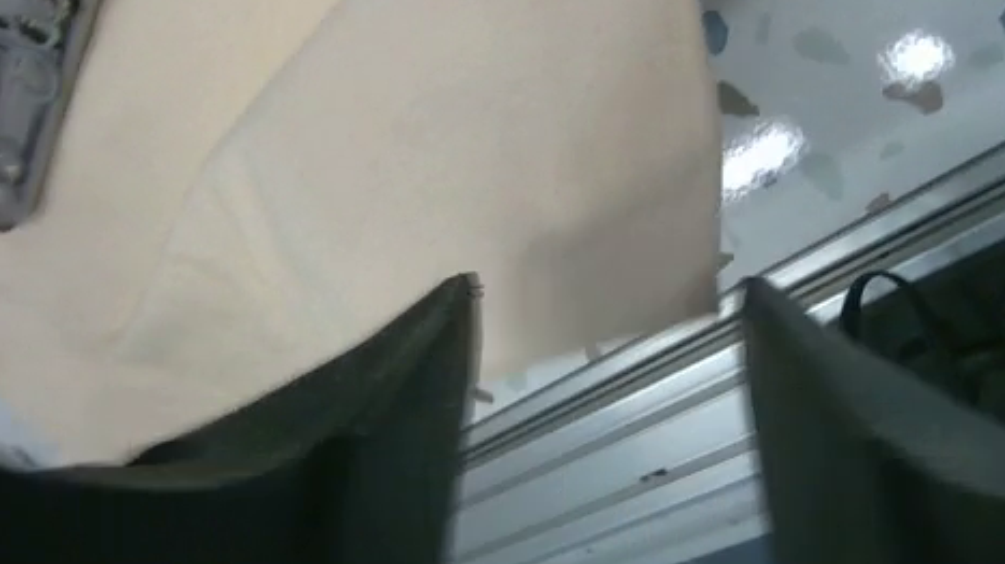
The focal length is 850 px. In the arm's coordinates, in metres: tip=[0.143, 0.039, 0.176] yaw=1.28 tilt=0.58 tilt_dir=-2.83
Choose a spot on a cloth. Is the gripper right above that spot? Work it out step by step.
Cloth: at (306, 134)
Going straight down, the gripper lands at: (781, 67)
Offset right in the picture: about -0.212 m
Offset up in the picture: about -0.050 m
Picture right, in the arm's axes = (cos(yaw), sin(yaw)) = (cos(1.28), sin(1.28)) = (0.287, 0.958)
Picture up, in the arm's axes = (-sin(yaw), cos(yaw)) = (-0.958, 0.287)
Move = offset right * picture right + offset up * picture up = -0.212 * (0.287, 0.958) + (-0.050) * (-0.958, 0.287) = (-0.013, -0.217) m
New position = tip + move = (0.143, 0.039) + (-0.013, -0.217) = (0.130, -0.178) m
Distance to move = sqrt((-0.013)^2 + (-0.217)^2) = 0.217 m
Lined up (within 0.02 m)? 0.217 >= 0.02, so no
